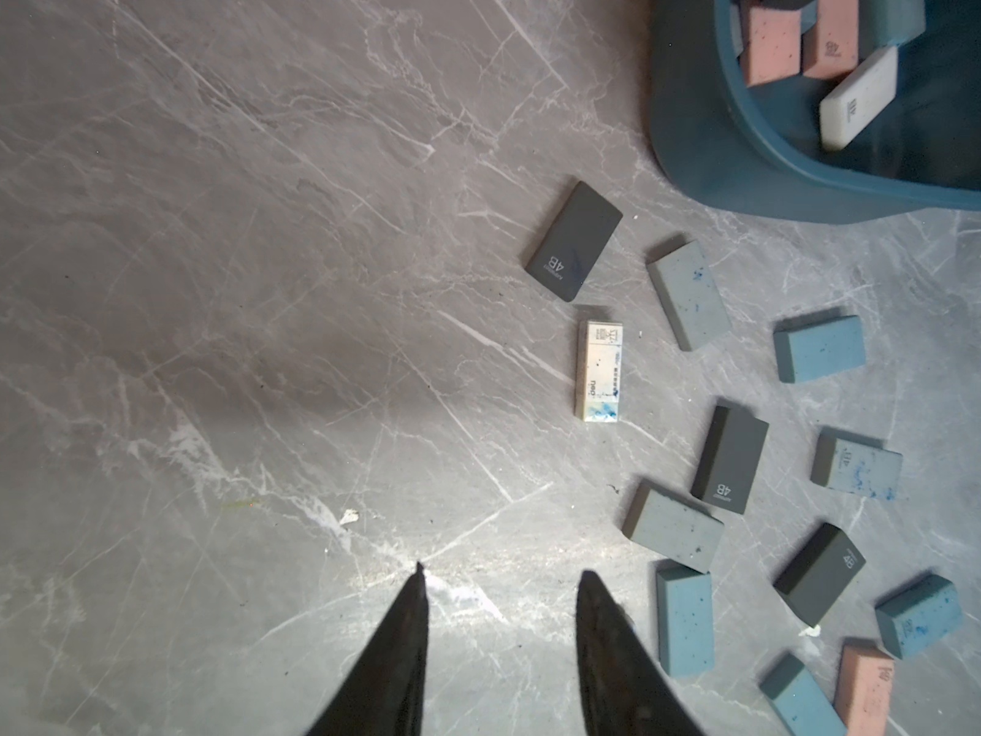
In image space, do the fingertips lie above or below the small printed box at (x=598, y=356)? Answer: below
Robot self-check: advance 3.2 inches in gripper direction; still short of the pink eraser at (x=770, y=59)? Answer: yes
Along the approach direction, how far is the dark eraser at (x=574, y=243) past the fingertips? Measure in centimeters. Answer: 12.3 centimeters
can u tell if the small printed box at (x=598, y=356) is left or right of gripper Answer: right
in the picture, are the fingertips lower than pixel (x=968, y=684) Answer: no
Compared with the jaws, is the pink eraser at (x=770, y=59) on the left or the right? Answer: right
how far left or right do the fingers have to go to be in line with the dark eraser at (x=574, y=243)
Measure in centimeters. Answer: right by 3.0 centimeters
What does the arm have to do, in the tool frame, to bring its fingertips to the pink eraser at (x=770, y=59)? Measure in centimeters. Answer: right by 12.5 centimeters, up by 11.9 centimeters, forward by 17.0 centimeters
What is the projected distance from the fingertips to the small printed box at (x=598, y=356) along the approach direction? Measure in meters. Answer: 0.102 meters
